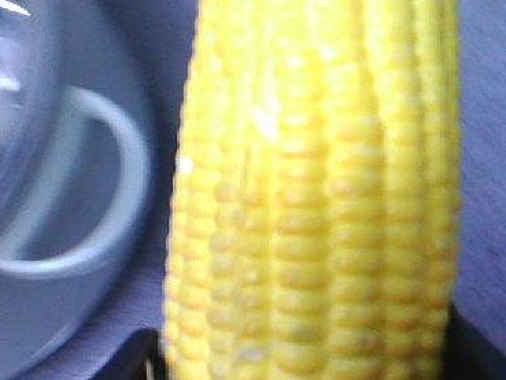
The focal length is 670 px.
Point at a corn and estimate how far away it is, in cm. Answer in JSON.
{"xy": [311, 261], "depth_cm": 9.5}
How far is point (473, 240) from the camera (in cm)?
35.3
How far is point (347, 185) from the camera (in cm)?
9.7
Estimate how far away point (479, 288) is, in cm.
34.5
